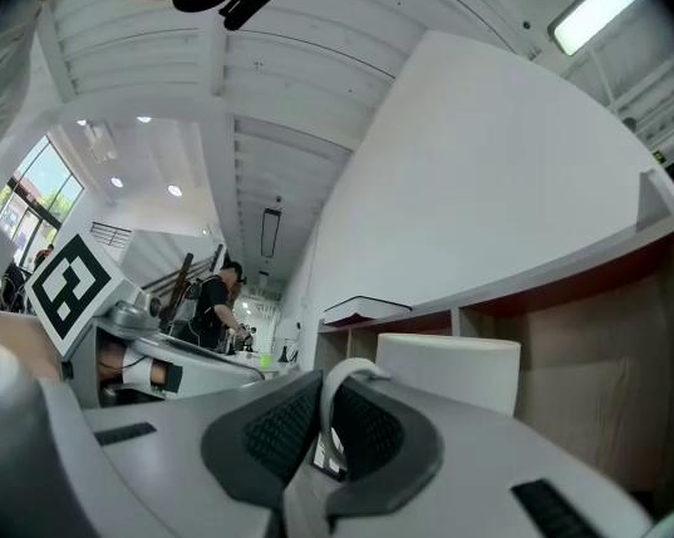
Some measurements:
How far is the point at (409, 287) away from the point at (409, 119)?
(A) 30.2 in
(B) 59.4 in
A
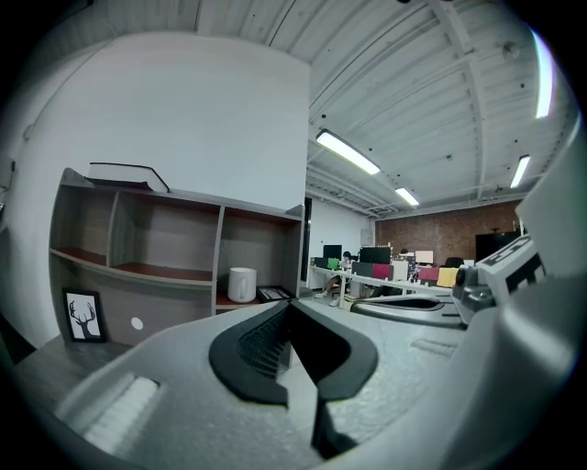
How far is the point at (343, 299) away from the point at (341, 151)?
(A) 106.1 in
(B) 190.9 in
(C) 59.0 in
A
